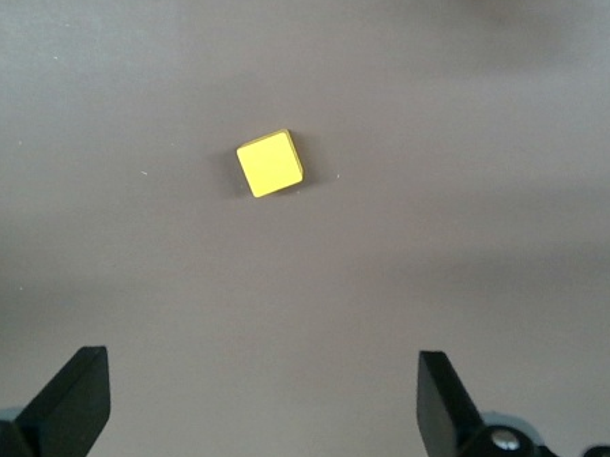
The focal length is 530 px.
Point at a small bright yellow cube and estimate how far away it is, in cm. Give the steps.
Position in the image: (270, 162)
Edges: (260, 137), (280, 188)
Span in the image = sqrt((280 - 260)^2 + (188 - 137)^2) = 55 px
Physical span ≈ 5.0 cm
Depth = focal length * physical span / span in the image = 530 * 5.0 / 55 = 48.2 cm
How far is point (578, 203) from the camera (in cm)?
54.4
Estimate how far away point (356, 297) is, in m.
0.564
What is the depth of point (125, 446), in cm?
59.6
